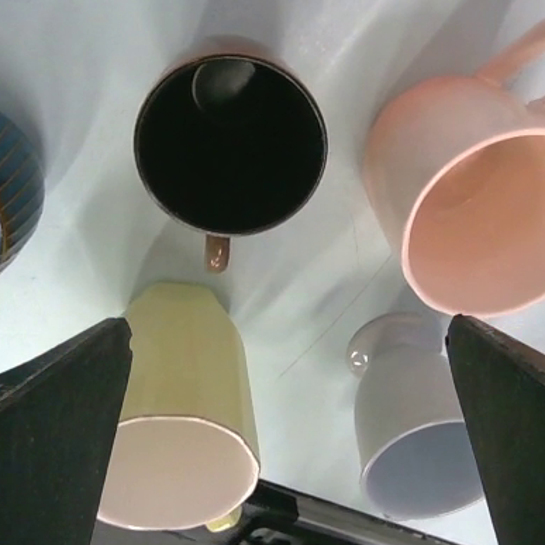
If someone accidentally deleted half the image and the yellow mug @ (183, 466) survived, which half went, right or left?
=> Right
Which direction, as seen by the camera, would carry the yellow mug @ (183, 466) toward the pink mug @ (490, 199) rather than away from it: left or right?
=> Right
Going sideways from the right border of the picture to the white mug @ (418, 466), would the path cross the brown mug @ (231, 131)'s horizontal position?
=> No
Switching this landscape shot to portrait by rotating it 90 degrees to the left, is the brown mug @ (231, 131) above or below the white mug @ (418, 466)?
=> Below
